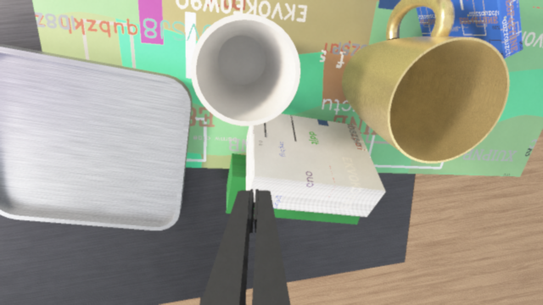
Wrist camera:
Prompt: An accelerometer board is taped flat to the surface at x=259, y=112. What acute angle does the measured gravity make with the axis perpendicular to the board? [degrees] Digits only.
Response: 83

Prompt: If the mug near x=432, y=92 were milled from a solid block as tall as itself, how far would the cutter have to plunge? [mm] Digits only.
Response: 97

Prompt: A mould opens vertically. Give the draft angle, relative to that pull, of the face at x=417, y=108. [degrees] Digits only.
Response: 6

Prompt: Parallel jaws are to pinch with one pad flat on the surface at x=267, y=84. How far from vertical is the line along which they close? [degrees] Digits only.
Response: 83

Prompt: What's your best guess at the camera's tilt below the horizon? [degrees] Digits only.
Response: 66

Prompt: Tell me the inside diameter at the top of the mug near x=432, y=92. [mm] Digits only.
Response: 76

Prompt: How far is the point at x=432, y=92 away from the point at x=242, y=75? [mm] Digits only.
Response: 161

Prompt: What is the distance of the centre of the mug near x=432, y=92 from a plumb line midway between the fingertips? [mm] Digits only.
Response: 126

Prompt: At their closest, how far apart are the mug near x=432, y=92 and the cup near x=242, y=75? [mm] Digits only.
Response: 52

